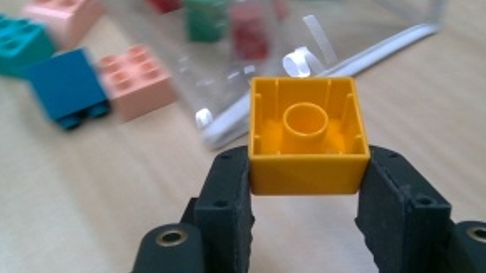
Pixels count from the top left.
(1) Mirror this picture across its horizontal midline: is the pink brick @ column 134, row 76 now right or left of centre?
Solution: left
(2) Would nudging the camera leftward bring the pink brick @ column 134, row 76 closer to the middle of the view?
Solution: yes
